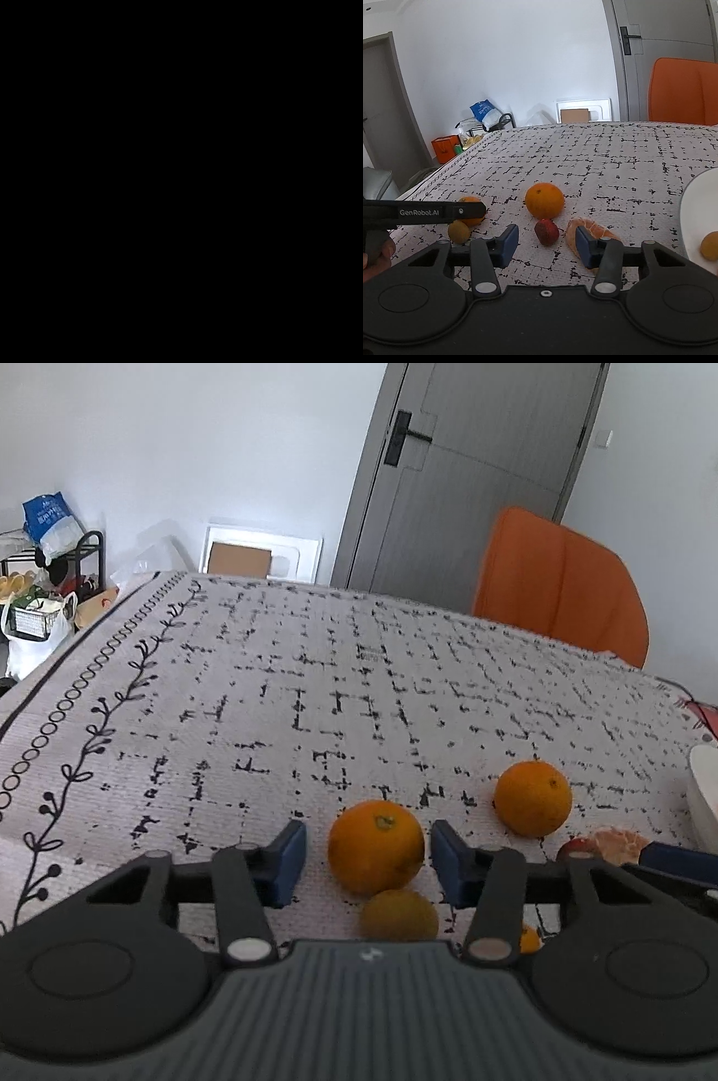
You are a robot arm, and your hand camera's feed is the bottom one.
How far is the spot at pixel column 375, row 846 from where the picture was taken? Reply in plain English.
The camera is 142 mm from the spot at pixel column 375, row 846.

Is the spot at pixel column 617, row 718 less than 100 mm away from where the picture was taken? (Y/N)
N

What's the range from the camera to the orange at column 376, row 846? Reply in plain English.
Looks like 142 mm.

